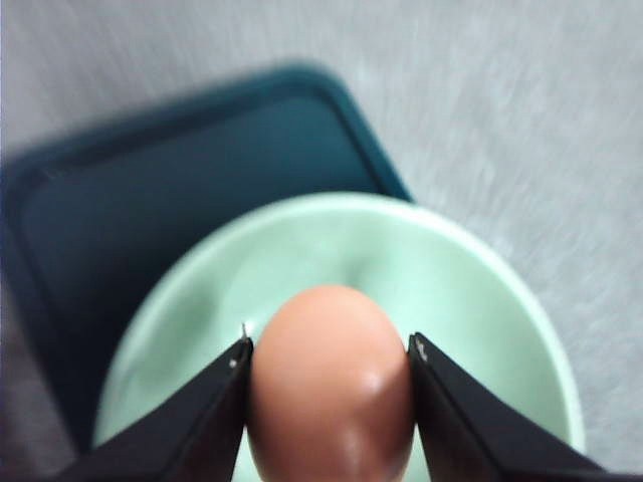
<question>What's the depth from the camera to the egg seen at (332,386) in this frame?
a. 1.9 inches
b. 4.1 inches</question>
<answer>b. 4.1 inches</answer>
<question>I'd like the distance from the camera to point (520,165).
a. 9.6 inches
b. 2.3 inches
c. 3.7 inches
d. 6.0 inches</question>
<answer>a. 9.6 inches</answer>
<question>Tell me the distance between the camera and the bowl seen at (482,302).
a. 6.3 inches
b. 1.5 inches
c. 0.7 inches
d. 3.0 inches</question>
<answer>a. 6.3 inches</answer>
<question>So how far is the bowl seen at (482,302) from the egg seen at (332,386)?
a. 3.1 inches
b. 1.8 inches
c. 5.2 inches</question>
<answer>a. 3.1 inches</answer>
